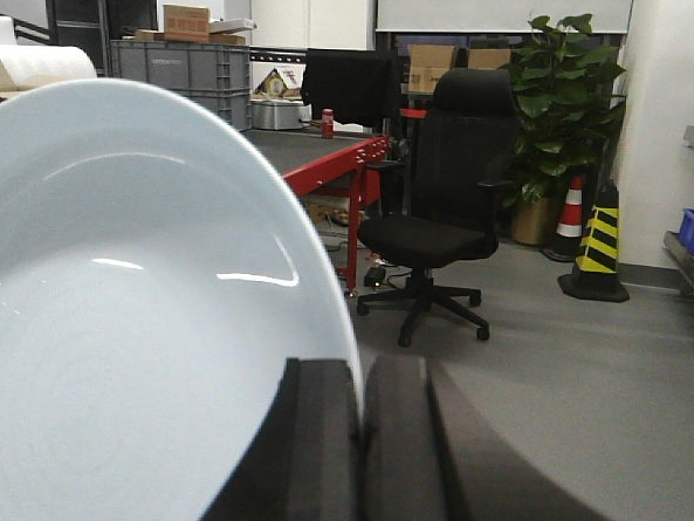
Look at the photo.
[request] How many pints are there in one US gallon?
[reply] There are eight pints in one US gallon.
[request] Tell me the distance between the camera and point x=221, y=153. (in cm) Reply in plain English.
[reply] From the lens, point x=221, y=153 is about 16.1 cm away.
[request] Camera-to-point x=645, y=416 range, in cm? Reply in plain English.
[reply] As far as I can tell, point x=645, y=416 is 203.4 cm from the camera.
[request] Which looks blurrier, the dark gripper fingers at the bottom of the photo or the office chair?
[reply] The dark gripper fingers look blurrier than the office chair.
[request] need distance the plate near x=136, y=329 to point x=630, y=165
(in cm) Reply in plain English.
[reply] A string stretched from the plate near x=136, y=329 to point x=630, y=165 would measure 326.1 cm.
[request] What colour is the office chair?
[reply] The office chair is black.
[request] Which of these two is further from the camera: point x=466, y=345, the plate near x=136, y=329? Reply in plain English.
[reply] Of the two, point x=466, y=345 and the plate near x=136, y=329, the farther is point x=466, y=345.
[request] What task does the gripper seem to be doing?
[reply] Holding a plate
